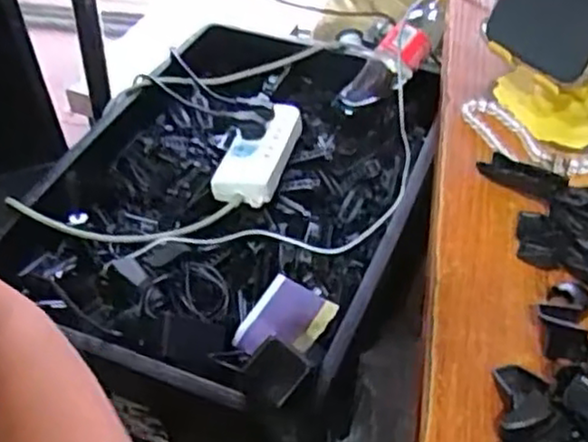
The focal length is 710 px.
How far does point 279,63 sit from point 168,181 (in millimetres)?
274

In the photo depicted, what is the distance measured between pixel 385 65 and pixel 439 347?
28.15 inches

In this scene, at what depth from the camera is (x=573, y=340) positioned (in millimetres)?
327

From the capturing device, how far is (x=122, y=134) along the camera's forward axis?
3.223 ft

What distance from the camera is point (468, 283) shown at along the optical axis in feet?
1.204

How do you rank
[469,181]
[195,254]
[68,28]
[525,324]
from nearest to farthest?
[525,324] < [469,181] < [195,254] < [68,28]

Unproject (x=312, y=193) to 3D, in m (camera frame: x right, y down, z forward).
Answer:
(0.022, -0.034, 0.878)

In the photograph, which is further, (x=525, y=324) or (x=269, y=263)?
(x=269, y=263)

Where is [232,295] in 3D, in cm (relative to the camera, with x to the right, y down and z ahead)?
(-6.7, 8.2, 78.0)

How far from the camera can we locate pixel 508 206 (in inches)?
16.00

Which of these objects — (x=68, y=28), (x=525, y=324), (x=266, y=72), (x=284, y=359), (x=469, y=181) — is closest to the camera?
(x=525, y=324)

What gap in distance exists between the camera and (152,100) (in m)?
1.001

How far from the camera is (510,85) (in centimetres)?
48.9

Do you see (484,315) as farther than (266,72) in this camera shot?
No

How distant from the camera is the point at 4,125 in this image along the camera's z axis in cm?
95.4

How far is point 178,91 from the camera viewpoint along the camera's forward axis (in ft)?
3.317

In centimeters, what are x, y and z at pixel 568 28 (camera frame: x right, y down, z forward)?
(24.5, -17.2, 63.6)

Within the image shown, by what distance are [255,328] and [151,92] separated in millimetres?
412

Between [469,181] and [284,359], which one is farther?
[284,359]

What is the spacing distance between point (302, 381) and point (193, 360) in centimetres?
12.7

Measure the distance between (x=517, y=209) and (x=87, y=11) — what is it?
2.719 ft

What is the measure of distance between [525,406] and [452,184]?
0.529 ft

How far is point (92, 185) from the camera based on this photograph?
2.944ft
